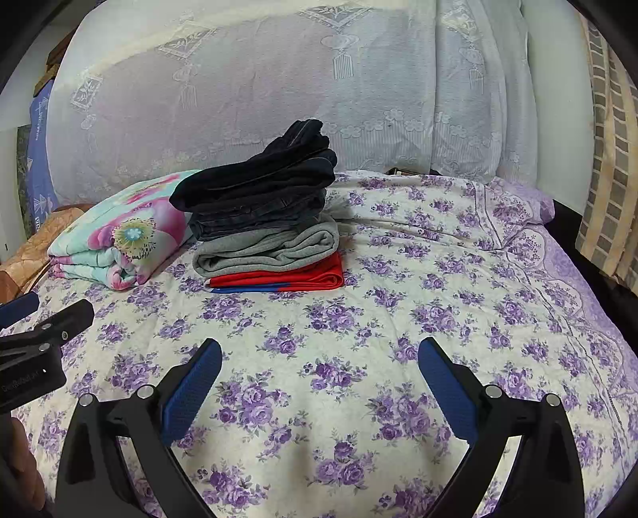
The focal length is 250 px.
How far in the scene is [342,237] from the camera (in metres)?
0.53

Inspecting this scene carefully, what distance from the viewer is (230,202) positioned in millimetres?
330

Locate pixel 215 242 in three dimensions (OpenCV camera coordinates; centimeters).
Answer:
(-16.2, -4.5, 36.0)

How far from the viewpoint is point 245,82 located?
51.8cm

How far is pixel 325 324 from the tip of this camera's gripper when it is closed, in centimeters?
19.8

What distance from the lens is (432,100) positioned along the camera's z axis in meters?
0.48

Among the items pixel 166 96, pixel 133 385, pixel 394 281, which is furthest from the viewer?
pixel 166 96

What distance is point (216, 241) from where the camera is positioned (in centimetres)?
36.1

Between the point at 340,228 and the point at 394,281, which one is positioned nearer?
the point at 394,281

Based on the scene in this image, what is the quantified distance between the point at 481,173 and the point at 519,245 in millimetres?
242

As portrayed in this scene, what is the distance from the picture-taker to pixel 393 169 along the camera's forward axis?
1.974 ft

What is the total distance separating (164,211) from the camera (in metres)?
0.43

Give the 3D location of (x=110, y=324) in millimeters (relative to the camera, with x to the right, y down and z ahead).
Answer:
(-326, 83, 274)

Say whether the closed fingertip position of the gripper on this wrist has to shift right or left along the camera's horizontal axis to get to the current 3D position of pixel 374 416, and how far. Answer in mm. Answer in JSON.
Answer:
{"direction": "right", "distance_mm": 52}

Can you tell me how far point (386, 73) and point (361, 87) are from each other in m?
0.08

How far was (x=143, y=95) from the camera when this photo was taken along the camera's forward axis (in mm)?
477

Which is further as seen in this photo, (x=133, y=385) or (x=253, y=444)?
(x=133, y=385)

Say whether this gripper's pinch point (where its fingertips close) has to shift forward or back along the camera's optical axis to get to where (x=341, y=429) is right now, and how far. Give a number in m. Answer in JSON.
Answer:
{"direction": "forward", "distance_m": 0.067}

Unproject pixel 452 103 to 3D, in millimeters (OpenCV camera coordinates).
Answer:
(364, -461, 485)

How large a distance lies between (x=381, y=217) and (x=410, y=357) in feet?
1.17

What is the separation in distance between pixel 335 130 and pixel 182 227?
448 mm

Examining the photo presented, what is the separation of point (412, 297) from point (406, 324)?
60 mm

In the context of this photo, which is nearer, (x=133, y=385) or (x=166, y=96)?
(x=133, y=385)

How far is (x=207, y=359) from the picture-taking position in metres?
0.09

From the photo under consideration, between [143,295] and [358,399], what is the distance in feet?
1.22

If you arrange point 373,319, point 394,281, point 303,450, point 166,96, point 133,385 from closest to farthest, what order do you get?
point 303,450, point 133,385, point 373,319, point 394,281, point 166,96

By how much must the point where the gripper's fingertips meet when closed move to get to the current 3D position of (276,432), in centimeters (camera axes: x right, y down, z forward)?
(-4.1, 11.4, 6.4)
